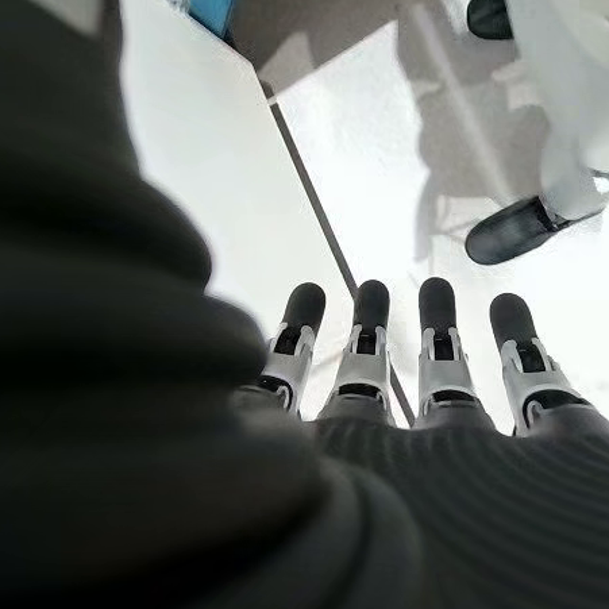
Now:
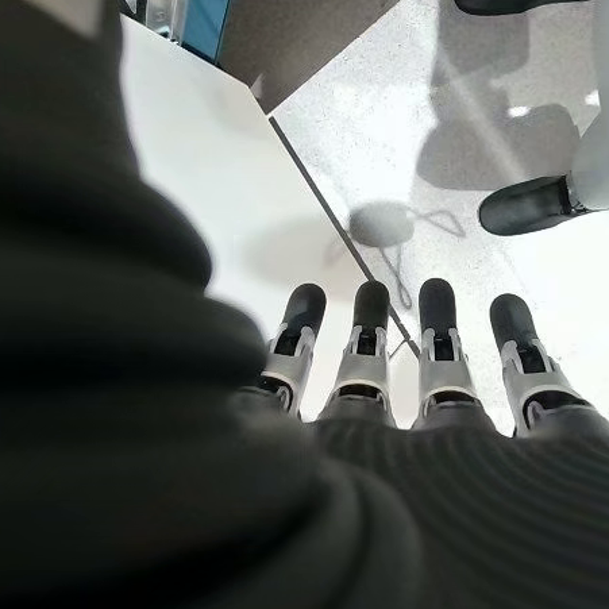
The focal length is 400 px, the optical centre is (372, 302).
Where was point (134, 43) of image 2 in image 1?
[137, 4]
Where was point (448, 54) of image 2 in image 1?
[451, 64]
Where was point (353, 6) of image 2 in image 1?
[368, 5]
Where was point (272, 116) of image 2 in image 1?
[274, 103]
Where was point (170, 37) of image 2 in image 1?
[179, 5]
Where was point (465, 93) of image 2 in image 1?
[462, 105]
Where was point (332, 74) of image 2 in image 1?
[340, 69]
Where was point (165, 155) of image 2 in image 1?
[141, 109]
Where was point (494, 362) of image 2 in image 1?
hidden
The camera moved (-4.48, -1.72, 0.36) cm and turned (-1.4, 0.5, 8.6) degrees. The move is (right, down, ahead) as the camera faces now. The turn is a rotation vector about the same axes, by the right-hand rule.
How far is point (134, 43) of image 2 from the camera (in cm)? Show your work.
Match in image 1: (137, 4)
Lens distortion: small
Without the rotation = (137, 4) rotated by (1.4, -0.5, -8.6) degrees = (84, 27)
Shift in x = 84 - 134 = -50 px
Pixels from centre = 84 - 372 = -288 px
Depth = (focal length × move right - pixels from centre × move ahead) / shift = (400 × (-4.48) - (-288) × 0.36) / (-50) = (-1792 - (-103.68)) / (-50) = -1688.32 / (-50) = 33.8 cm
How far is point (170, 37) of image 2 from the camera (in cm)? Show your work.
Match in image 1: (179, 5)
Lens distortion: small
Without the rotation = (179, 5) rotated by (1.4, -0.5, -8.6) degrees = (127, 22)
Shift in x = 127 - 170 = -43 px
Pixels from centre = 127 - 372 = -245 px
Depth = (focal length × move right - pixels from centre × move ahead) / shift = (400 × (-4.48) - (-245) × 0.36) / (-43) = (-1792 - (-88.2)) / (-43) = -1703.8 / (-43) = 39.6 cm
